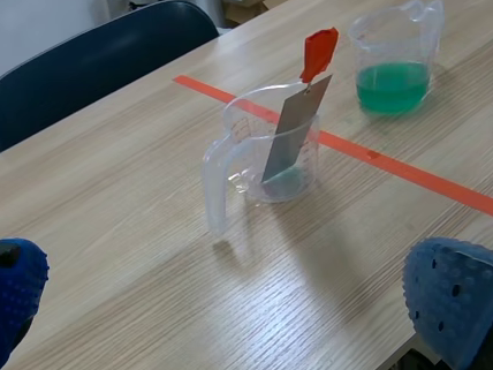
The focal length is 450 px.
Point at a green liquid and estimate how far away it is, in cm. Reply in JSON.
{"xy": [392, 88], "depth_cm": 48.3}
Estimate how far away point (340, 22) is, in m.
0.72
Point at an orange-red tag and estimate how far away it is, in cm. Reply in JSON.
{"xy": [320, 44], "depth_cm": 30.1}
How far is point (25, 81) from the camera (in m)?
0.71
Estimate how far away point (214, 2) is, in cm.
232.7
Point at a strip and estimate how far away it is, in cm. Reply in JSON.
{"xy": [456, 191], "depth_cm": 39.6}
